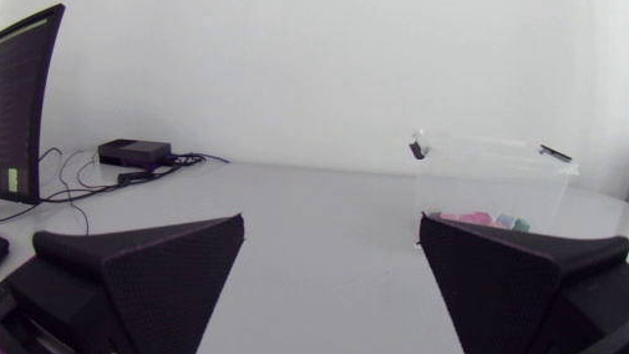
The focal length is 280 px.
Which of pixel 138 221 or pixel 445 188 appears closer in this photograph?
pixel 445 188

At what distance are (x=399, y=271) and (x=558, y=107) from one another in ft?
2.787

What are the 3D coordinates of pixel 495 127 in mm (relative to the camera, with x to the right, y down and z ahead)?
(554, -141, 731)

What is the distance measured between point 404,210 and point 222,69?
0.626 metres

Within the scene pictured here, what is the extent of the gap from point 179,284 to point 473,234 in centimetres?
8.3

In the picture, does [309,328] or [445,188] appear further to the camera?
[445,188]

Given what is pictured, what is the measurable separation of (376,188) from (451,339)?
466 mm

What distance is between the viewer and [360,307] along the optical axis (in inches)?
12.50

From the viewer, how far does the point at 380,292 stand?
0.343 meters

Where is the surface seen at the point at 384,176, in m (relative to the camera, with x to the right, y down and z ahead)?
(0.199, 0.000, 0.790)

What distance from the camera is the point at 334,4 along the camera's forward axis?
663 mm

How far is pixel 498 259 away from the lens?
0.058 metres

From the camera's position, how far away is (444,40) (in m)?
0.665

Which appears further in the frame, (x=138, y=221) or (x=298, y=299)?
(x=138, y=221)

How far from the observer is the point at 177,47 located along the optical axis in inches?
29.12

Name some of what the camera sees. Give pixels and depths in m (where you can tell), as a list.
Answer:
- container [491, 171]: 0.341 m
- bricks [473, 216]

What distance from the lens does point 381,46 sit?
69.2 centimetres

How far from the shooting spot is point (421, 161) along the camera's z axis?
39.6cm
